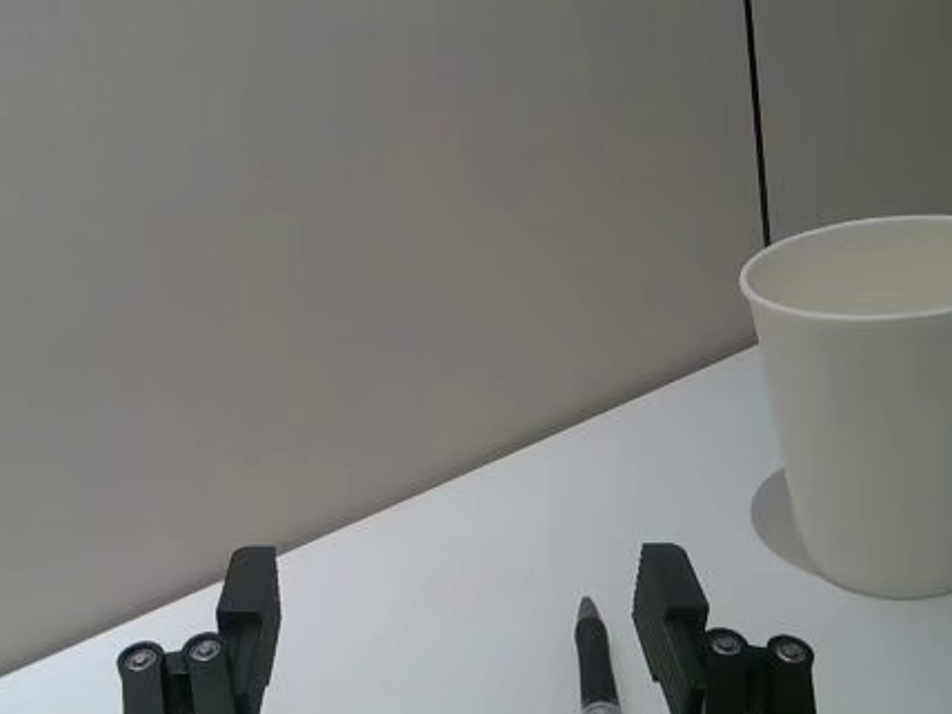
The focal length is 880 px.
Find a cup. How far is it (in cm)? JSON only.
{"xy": [890, 321], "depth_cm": 24.8}
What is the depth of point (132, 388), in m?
0.371
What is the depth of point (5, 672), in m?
0.389
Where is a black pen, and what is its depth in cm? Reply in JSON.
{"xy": [595, 666], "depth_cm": 29.2}
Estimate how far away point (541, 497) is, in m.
0.411
